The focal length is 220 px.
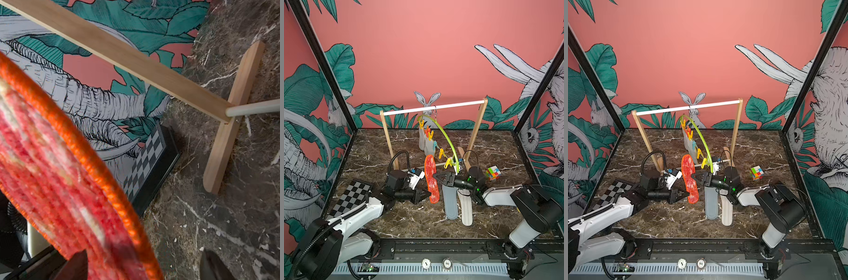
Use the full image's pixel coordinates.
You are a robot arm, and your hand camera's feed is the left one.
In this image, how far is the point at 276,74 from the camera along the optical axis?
0.282 meters

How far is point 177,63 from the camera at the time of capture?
66.9cm

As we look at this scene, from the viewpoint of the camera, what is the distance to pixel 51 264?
16.8cm

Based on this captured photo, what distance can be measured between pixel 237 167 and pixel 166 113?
344 millimetres

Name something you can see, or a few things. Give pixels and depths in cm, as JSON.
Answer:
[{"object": "insole", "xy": [50, 153], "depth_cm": 9.2}]

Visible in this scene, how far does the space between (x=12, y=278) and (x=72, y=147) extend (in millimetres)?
142

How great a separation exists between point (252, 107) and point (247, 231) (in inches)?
5.38

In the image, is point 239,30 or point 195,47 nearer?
point 239,30

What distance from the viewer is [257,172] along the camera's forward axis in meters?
0.257

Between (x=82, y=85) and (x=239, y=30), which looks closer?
(x=239, y=30)

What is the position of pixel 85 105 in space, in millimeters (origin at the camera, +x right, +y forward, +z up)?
(-163, 638, 97)

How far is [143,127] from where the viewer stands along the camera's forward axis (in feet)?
2.267

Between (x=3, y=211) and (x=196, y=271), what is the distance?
245 millimetres

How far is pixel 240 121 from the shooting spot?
0.312 m

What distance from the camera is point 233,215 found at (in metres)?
0.265

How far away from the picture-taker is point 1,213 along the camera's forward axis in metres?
0.206

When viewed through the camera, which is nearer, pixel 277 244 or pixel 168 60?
pixel 277 244

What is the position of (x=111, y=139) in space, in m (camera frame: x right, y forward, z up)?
(-0.089, 0.677, 0.002)
